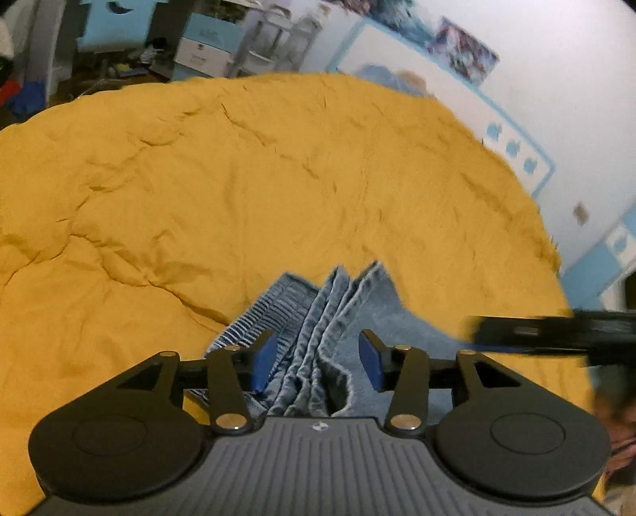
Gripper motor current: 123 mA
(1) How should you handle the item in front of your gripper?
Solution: Pinch a fold of the fabric firmly and lift it slowly so it doesn't snag or drag the cover beneath it.
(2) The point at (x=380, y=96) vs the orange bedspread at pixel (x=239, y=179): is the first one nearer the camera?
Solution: no
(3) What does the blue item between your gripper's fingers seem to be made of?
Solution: Denim fabric
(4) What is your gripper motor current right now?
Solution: My gripper motor current is 123 mA.
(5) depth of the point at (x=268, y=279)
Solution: 30.0cm
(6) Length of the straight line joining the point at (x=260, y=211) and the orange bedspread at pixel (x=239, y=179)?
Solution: 6.1cm
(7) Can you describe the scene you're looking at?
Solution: I'm looking at a large, puffy yellow cover spread over what looks like a bed, with a bunched-up piece of blue clothing by my gripper's fingers. Behind it are a white wall with pictures and white and light blue furniture. Part of another dark gripper, blurred, is visible on the right.
